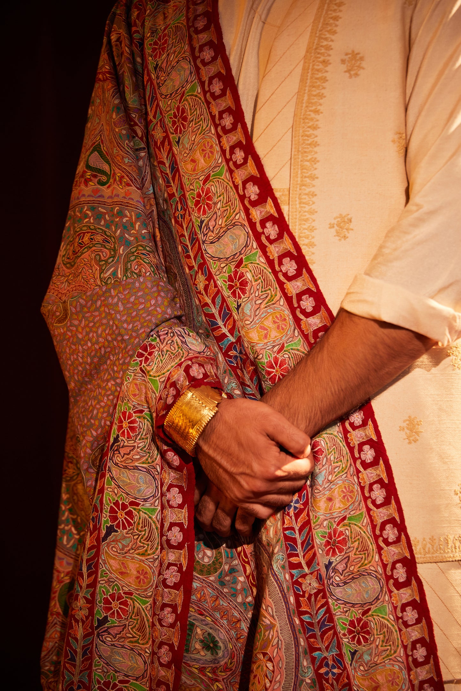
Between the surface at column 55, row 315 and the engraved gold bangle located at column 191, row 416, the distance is 0.23 meters.
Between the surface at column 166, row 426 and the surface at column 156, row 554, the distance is 0.13 meters.
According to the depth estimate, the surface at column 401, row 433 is 0.63 meters from the camera.
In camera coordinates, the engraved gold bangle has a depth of 0.61 meters.
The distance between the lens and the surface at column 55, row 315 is 0.74 meters.
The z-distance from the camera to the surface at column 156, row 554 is 0.65 meters.
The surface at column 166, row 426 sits 0.63 meters from the camera.
